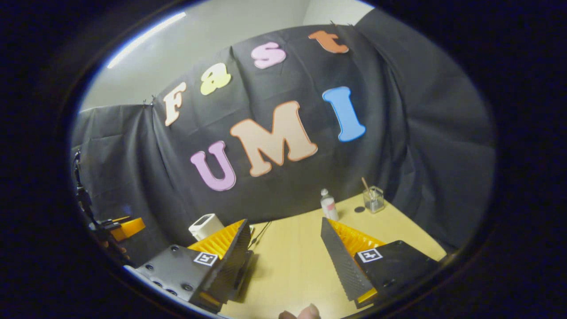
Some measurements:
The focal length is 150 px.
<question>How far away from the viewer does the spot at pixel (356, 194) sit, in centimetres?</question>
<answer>68.9 centimetres</answer>
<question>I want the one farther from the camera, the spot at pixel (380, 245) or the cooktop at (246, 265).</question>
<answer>The cooktop at (246, 265)</answer>
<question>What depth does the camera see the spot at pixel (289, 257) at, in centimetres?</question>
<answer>42.1 centimetres</answer>
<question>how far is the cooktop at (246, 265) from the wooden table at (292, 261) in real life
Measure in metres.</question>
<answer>0.166 metres</answer>
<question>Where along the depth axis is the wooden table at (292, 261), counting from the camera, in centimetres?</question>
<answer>39.6 centimetres</answer>
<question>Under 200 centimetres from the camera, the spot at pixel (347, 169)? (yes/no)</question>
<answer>Yes</answer>
